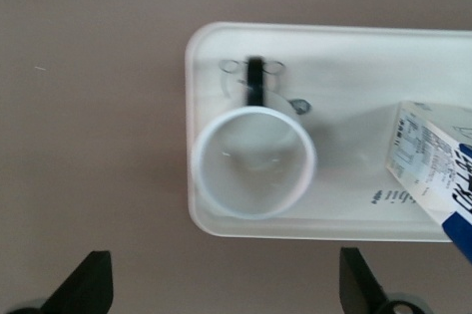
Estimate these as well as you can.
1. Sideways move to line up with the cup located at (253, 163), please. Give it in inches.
0.4 in right.
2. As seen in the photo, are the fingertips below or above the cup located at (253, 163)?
Below.
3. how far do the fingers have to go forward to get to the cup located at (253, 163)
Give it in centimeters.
22.5 cm.
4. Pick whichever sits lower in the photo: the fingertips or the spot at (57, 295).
The spot at (57, 295).
